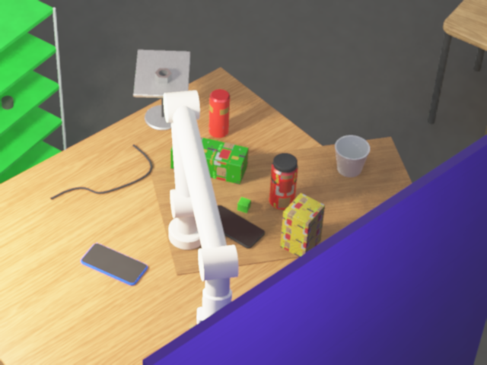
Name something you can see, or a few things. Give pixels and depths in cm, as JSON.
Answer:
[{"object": "box", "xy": [302, 225], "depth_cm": 304.5}]

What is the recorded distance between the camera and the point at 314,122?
4.778m

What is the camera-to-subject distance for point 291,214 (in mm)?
3051

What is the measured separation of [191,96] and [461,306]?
814 millimetres

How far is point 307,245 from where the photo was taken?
309.8cm

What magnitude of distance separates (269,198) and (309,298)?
796 mm

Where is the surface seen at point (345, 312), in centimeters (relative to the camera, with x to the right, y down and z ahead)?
(20.9, 26.5, 261.2)

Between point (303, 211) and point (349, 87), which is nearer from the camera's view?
point (303, 211)

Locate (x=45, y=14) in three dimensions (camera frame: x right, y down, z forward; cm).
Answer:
(-60.5, -51.4, 390.4)

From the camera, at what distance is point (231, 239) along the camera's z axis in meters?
3.155

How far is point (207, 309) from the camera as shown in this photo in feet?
8.994

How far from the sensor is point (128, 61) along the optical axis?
4978 mm

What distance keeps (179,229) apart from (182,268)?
0.096 meters

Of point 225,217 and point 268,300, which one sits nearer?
point 268,300

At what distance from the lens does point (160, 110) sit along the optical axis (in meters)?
3.470

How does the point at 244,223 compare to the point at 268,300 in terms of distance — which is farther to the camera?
the point at 244,223

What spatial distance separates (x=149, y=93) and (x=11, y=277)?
1.978 ft

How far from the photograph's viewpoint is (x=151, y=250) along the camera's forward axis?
3124mm
